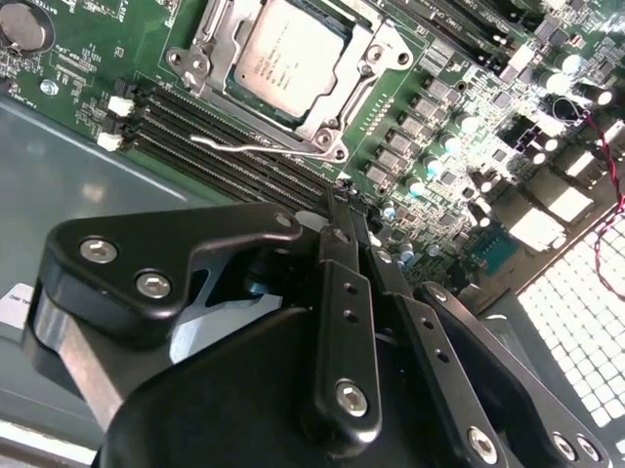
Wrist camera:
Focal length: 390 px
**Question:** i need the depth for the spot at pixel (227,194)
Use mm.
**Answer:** 222

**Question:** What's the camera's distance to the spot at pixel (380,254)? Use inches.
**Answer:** 5.0

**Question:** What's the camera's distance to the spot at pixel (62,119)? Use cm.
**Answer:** 20.5

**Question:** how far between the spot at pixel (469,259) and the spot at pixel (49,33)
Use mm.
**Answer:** 255

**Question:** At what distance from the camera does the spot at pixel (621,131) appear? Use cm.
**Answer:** 18.1

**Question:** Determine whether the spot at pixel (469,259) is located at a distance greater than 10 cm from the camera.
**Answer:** Yes

